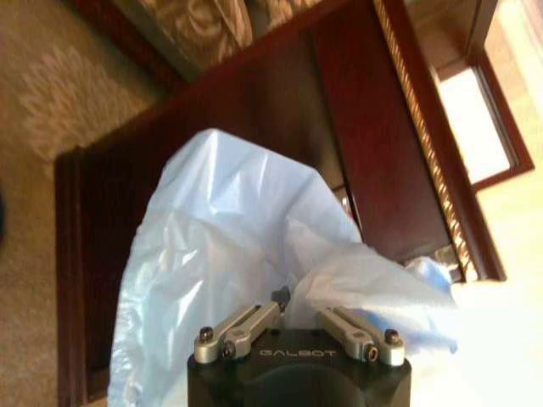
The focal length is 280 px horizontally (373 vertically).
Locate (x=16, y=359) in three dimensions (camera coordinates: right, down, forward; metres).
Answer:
(-0.492, 0.216, 0.523)

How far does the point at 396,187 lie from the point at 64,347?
71.4 cm

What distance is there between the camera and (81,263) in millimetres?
608

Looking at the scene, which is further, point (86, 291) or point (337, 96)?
point (86, 291)

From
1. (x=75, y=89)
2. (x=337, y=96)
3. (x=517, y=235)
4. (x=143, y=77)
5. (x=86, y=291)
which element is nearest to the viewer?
(x=337, y=96)

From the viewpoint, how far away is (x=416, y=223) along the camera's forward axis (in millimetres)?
454

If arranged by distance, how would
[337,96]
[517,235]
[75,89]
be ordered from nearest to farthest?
[337,96], [75,89], [517,235]

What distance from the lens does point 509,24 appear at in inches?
95.16

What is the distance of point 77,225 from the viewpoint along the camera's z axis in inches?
24.56

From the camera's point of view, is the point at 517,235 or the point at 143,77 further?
the point at 517,235

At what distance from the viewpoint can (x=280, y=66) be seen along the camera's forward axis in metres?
0.567

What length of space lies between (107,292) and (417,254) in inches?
24.11

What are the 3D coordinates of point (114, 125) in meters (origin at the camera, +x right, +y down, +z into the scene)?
(-0.514, -0.198, 0.875)

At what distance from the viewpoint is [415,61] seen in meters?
0.489

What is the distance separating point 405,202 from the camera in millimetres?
463

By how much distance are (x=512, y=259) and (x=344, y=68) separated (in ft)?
7.919

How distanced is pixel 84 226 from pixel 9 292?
0.152m

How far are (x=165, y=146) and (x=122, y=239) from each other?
0.587 feet

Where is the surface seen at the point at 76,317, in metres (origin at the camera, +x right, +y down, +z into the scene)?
(-0.427, 0.177, 0.589)

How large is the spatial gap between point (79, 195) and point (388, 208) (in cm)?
66.8

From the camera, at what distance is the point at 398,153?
477 mm

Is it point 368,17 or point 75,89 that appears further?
point 75,89

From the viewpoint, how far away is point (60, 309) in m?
0.605
